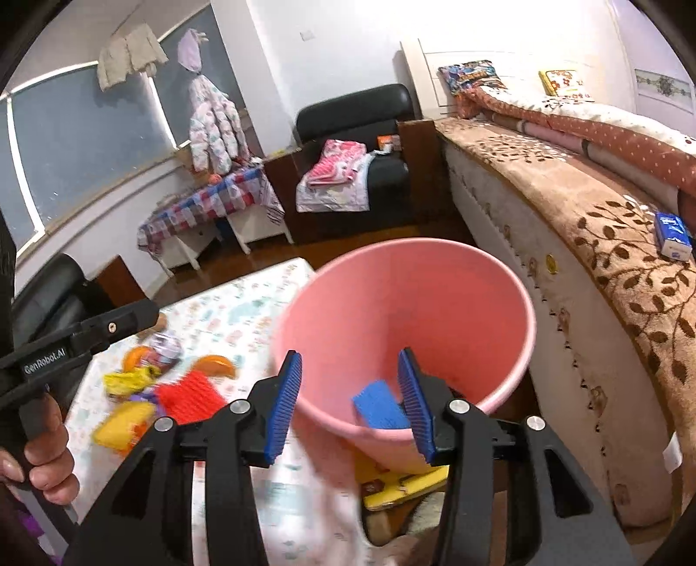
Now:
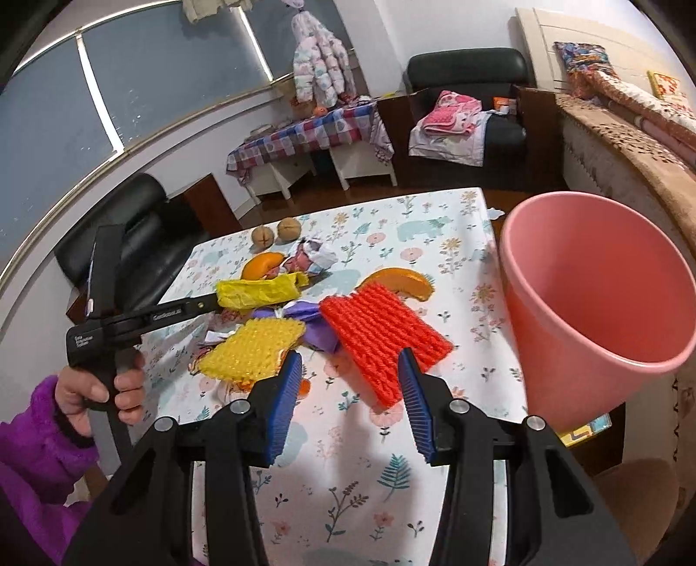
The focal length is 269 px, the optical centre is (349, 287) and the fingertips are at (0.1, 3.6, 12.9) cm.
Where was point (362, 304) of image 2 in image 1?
[183, 390]
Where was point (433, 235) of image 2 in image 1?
[252, 315]
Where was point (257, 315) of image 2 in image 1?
[131, 398]
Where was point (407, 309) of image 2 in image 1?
[213, 390]
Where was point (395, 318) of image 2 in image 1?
[202, 399]
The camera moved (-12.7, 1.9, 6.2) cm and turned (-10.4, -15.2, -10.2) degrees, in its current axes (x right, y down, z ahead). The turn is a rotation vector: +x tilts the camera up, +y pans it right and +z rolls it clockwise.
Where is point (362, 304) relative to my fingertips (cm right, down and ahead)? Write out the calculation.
Same point in image 1: (183, 390)
Lens distortion: too large to triangulate
Estimated depth ~ 20.9 cm
Right of the camera = (x - centre x) * depth / focal length = (362 - 349) * 20.9 / 269 = 1.0 cm
Down from the camera = (y - centre y) * depth / focal length = (304 - 287) * 20.9 / 269 = 1.3 cm
From the fingertips = (right, down, depth) - fingertips = (1.0, 1.3, 20.9) - (0.1, 3.6, 12.9) = (0.9, -2.3, 8.0) cm
Between the fingers? no
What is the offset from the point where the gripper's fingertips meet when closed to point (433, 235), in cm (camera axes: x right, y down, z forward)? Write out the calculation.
Same point in image 1: (252, 315)
Lens distortion: too large to triangulate
Estimated depth ~ 28.9 cm
Right of the camera ~ 9.5 cm
Down from the camera ~ -5.8 cm
From the fingertips = (right, down, depth) - fingertips = (9.5, -5.8, 28.9) - (0.1, 3.6, 12.9) = (9.4, -9.4, 16.0) cm
Between the fingers? no
